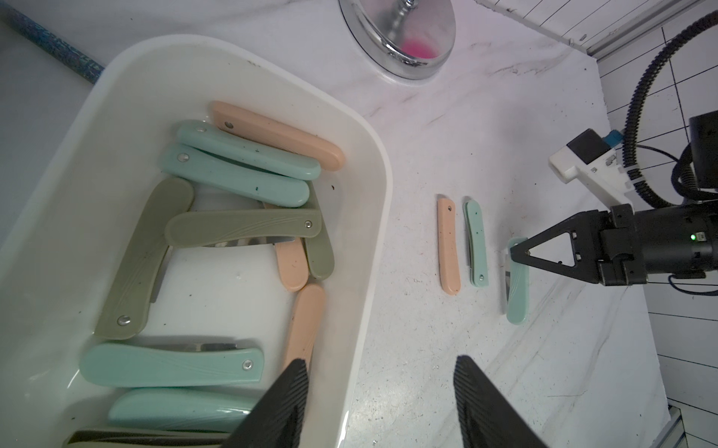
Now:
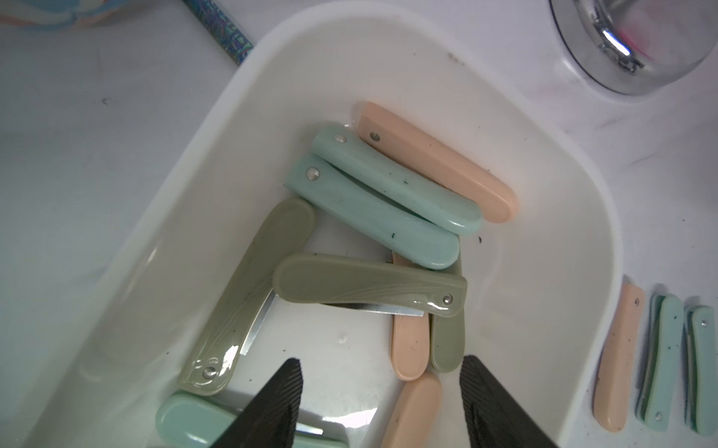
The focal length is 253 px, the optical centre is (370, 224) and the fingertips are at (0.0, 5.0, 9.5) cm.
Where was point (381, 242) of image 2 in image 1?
[249, 196]
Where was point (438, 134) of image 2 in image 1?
[274, 116]
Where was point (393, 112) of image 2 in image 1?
[237, 105]
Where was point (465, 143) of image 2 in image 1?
[292, 119]
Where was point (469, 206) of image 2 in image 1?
[308, 160]
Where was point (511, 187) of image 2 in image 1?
[335, 144]
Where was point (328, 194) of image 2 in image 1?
[199, 170]
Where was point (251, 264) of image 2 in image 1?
[144, 230]
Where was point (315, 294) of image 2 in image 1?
[202, 239]
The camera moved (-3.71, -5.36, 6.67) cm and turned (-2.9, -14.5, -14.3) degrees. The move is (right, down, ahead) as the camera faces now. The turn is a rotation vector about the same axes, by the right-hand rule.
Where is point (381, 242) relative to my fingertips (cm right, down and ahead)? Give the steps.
Same point in image 1: (249, 196)
Lens distortion: small
Without the rotation = (249, 196) rotated by (2.9, 14.5, 14.3) degrees = (330, 166)
Disparity in y = 166 − 242 = -76 px
Pixels from centre = 166 − 224 = -58 px
Depth = (focal length × move down − pixels from centre × move ahead) ÷ disparity = (253 × (-5.36) − (-58) × 6.67) ÷ (-76) = (-1356.08 − (-386.86)) ÷ (-76) = -969.22 ÷ (-76) = 12.8 cm
Right of the camera = (x − centre x) × depth ÷ focal length = (381 − 370) × 12.8 ÷ 253 = 0.6 cm
Down from the camera = (y − centre y) × depth ÷ focal length = (242 − 224) × 12.8 ÷ 253 = 0.9 cm
Offset = (right, down, depth) − fingertips = (0.6, 0.9, 12.8) − (0.0, 5.0, 9.5) = (0.6, -4.1, 3.3) cm
Between the fingers? no
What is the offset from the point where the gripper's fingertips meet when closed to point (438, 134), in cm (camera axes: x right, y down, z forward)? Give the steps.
Same point in image 1: (274, 116)
Lens distortion: small
Without the rotation = (274, 116) rotated by (2.9, 14.5, 14.3) degrees = (370, 94)
Disparity in x = 370 − 438 = -68 px
Pixels from centre = 370 − 370 = 0 px
Depth = (focal length × move right − pixels from centre × move ahead) ÷ disparity = (253 × (-3.71) − 0 × 6.67) ÷ (-68) = (-938.63 − 0) ÷ (-68) = -938.63 ÷ (-68) = 13.8 cm
Right of the camera ≈ 3.7 cm
Down from the camera ≈ -4.6 cm
Offset = (right, down, depth) − fingertips = (3.7, -4.6, 13.8) − (0.0, 5.0, 9.5) = (3.7, -9.6, 4.3) cm
Between the fingers? no
